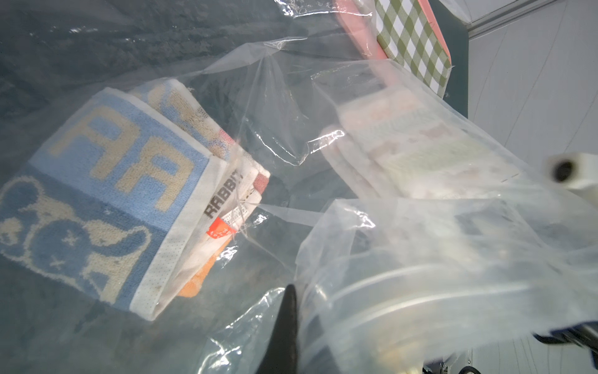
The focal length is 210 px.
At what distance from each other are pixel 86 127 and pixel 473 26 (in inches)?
32.70

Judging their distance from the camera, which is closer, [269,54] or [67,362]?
[67,362]

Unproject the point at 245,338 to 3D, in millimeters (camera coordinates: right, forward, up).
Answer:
(-55, 225, -157)

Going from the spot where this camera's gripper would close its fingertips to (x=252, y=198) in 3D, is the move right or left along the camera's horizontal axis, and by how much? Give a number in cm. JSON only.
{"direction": "left", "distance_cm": 4.7}

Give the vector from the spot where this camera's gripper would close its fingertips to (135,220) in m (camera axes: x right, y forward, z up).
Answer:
(-0.121, 0.061, 0.024)

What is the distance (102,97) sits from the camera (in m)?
0.149

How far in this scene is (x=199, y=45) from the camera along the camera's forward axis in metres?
0.186

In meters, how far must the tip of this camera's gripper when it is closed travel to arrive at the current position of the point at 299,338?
0.030

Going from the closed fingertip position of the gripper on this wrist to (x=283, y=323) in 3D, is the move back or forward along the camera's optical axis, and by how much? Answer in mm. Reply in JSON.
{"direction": "back", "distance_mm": 24}

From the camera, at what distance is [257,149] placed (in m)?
0.223

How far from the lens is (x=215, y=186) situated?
0.627ft

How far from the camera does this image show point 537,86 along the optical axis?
1.611 feet

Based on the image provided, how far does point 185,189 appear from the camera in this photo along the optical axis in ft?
0.580

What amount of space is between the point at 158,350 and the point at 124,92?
0.204 meters

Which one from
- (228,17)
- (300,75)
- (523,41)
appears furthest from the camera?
(523,41)

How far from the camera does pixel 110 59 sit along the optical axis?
0.154 meters

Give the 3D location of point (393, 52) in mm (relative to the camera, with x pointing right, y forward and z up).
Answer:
(157, 339, 199)

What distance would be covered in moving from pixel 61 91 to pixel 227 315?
21.8cm

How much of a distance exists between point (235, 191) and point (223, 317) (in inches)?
4.76

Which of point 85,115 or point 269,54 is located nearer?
point 85,115

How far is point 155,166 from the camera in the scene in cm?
16.4

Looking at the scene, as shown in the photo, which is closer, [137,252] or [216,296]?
[137,252]

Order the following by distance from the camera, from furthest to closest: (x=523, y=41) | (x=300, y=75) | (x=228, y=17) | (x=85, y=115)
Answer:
(x=523, y=41) → (x=300, y=75) → (x=228, y=17) → (x=85, y=115)

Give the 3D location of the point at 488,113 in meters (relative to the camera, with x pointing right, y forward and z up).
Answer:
(0.516, 0.561, 0.175)

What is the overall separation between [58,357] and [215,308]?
0.351 ft

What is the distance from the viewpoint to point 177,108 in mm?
175

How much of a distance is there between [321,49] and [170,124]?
195 mm
